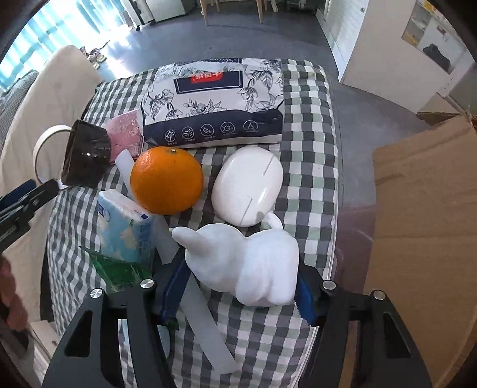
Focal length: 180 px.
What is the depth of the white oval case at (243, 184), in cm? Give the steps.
True size ≈ 4.7 cm
Opposite edges: (217, 174), (276, 198)
Size in pixels = √((276 - 217)² + (198 - 174)²) = 64 px
Distance = focal length · true size / size in pixels = 180 · 4.7 / 64 = 13.2 cm
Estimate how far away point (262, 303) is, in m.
0.087
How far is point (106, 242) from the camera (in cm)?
11.3
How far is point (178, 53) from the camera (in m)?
0.951
